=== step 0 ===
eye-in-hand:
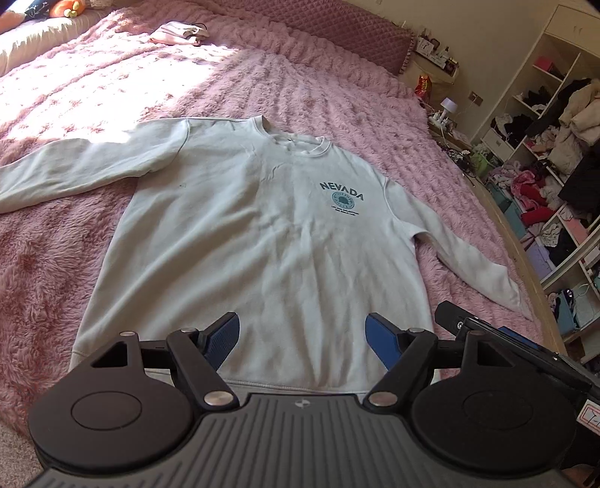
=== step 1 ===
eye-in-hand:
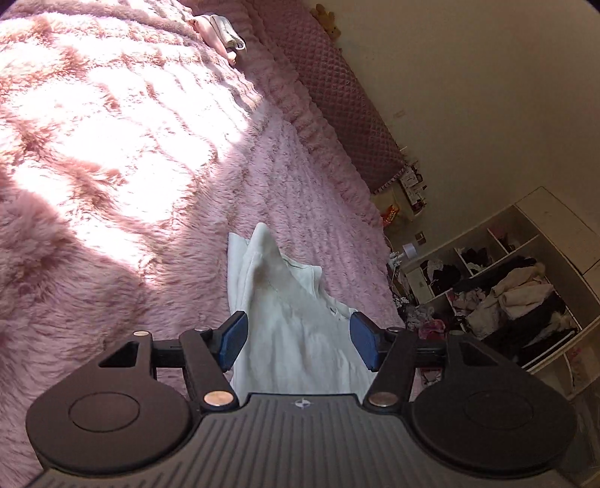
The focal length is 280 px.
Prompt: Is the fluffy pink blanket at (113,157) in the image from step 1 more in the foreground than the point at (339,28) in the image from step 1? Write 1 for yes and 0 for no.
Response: 1

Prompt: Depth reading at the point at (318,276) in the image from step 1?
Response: roughly 47.3 cm

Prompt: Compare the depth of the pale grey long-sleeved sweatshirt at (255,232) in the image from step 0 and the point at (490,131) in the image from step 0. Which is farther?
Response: the point at (490,131) in the image from step 0

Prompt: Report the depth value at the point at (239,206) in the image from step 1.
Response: roughly 39.7 cm

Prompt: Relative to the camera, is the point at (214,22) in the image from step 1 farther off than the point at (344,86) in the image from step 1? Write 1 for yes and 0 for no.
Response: 0

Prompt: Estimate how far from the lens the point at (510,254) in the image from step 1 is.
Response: roughly 223.8 cm

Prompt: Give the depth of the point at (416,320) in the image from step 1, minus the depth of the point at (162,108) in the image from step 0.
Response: 193.5 cm

